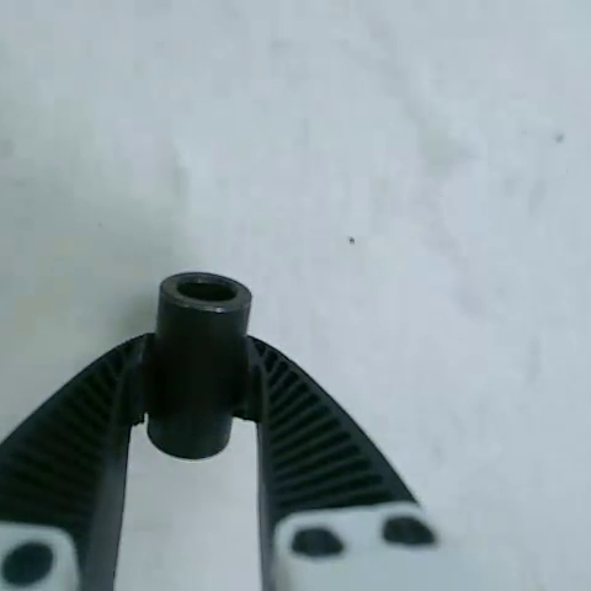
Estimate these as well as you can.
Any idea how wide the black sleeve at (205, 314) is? 2.3cm
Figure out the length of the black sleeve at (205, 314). 4.2cm
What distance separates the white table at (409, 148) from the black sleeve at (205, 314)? 6.2cm
